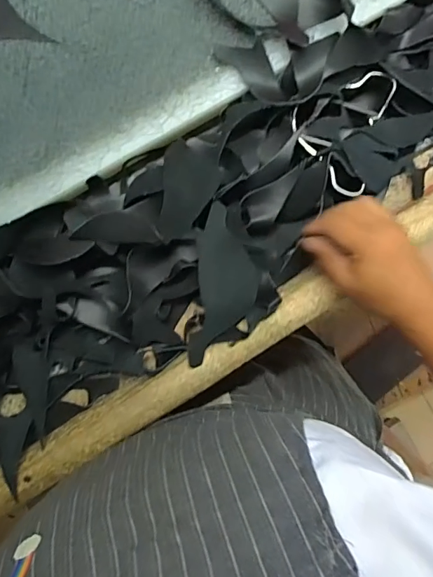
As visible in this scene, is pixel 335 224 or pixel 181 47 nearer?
pixel 335 224

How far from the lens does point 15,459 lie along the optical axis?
43.0 cm

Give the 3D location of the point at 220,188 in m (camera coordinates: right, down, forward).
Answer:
(0.004, -0.097, 0.445)

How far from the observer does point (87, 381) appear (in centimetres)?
46.4

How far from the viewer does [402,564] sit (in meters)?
0.194

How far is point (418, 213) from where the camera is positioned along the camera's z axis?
46.9 centimetres

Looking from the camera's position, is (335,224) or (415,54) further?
(415,54)

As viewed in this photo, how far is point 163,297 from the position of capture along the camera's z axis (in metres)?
0.452

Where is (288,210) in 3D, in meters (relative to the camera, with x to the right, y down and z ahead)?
(0.072, -0.079, 0.462)

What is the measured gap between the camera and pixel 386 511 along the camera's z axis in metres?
0.213

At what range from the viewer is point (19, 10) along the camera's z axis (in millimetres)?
439

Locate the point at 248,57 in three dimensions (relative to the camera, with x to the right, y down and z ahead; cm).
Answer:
(3.2, -22.9, 45.4)

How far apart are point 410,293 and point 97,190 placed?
31.7cm

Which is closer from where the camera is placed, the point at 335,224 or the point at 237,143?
the point at 335,224

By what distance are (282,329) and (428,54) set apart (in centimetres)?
32.8

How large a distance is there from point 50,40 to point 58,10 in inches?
1.15

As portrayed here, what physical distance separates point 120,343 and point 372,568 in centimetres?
31.9

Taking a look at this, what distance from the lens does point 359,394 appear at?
0.549m

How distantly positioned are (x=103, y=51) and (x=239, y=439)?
38.7cm

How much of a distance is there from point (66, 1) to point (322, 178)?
30.2 centimetres

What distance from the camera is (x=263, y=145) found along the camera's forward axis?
46.8 centimetres
